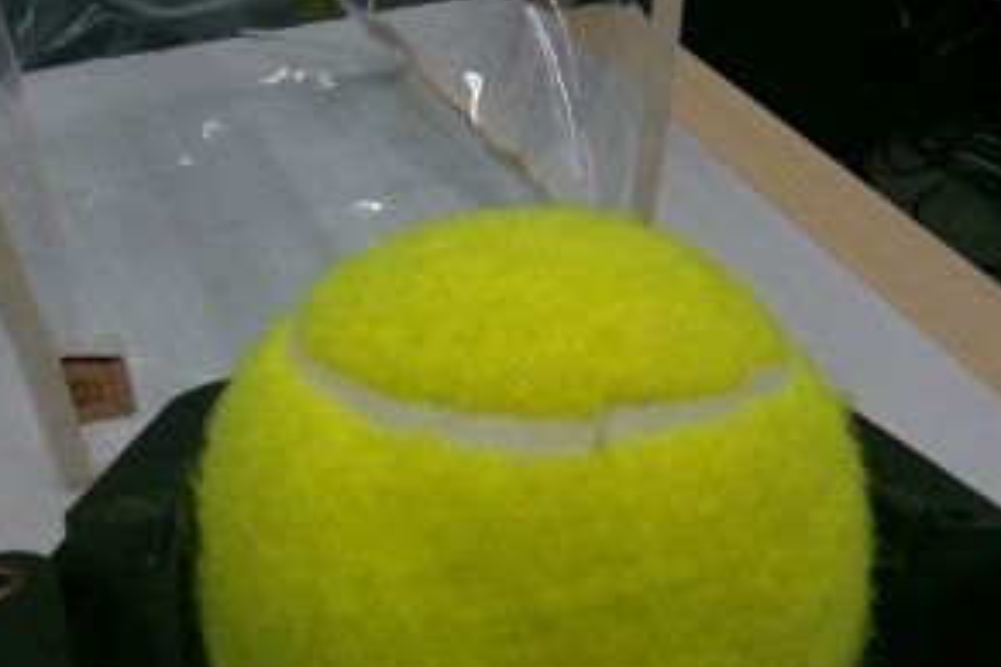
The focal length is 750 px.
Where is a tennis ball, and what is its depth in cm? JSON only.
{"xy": [531, 496], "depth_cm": 5.4}
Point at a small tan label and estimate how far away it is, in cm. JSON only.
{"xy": [101, 386], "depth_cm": 22.7}
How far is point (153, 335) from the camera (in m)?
0.300
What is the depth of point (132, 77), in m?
0.407
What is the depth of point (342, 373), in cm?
6.2
